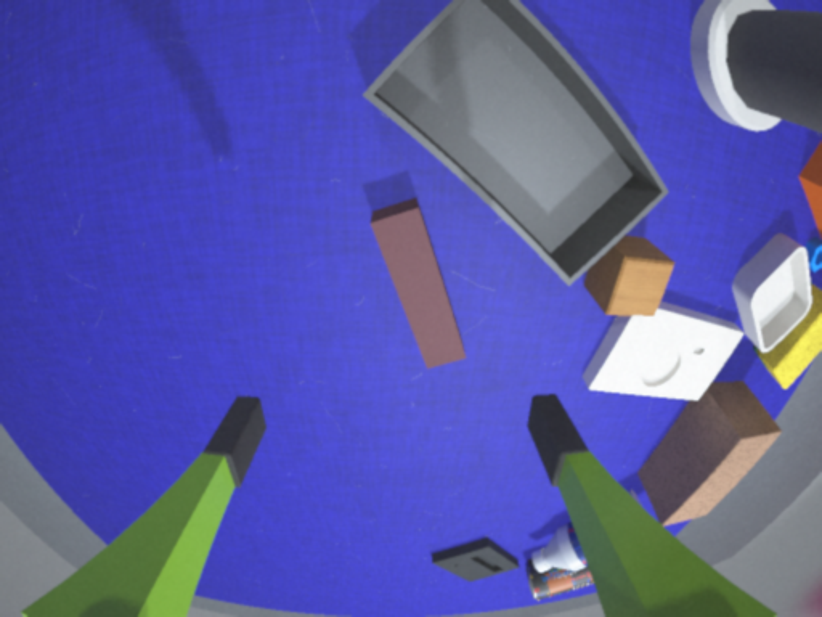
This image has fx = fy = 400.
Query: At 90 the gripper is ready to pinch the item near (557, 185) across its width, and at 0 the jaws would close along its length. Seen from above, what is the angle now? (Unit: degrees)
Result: 42
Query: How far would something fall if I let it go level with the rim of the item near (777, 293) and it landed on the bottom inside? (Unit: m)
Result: 0.022
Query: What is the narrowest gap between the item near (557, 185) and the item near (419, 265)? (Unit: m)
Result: 0.026
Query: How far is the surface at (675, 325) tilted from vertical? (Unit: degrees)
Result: 90
